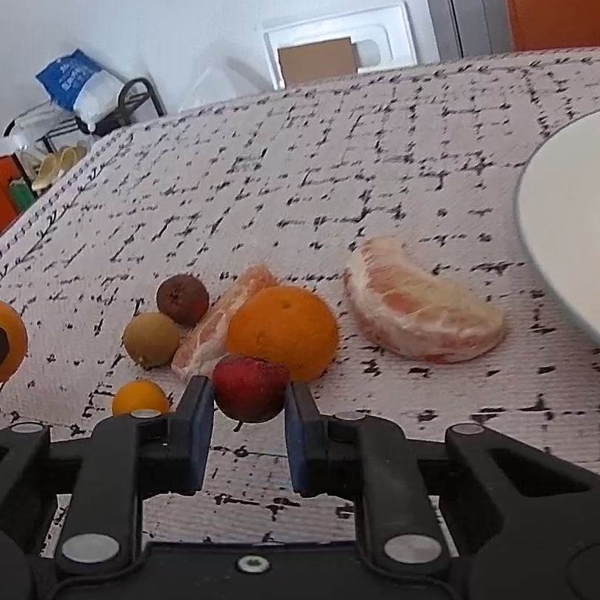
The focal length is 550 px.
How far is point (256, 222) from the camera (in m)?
0.319
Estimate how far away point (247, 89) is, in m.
1.696
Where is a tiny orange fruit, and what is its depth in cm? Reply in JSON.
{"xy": [288, 326], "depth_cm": 20.3}
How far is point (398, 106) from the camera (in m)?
0.397
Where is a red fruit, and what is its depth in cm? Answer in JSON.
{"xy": [247, 385], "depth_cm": 12.9}
